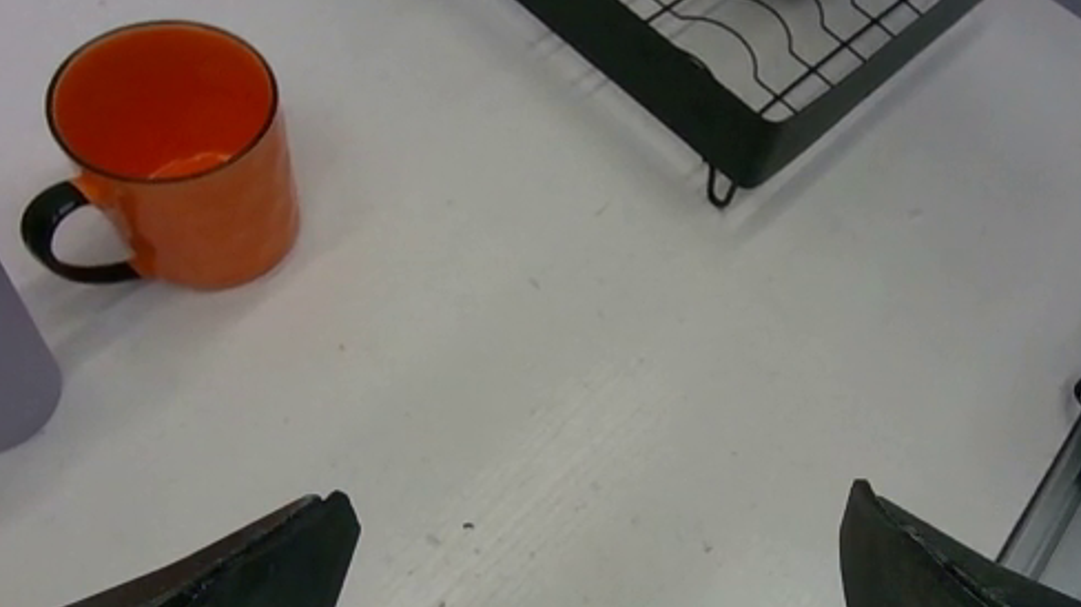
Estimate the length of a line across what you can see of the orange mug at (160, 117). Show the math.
Actual size ≈ 10.8 cm
Opposite edges: (160, 23), (160, 278)
Size in pixels = 278 - 23 = 255 px
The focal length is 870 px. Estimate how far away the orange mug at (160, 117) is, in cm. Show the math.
Distance = focal length × actual size / size in pixels = 870 × 10.8 / 255 = 36.8 cm
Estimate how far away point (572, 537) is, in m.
0.393
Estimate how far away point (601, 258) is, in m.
0.459
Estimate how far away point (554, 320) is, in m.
0.438
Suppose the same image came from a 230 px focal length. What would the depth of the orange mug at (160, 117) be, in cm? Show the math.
Distance = focal length × actual size / size in pixels = 230 × 10.8 / 255 = 9.7 cm
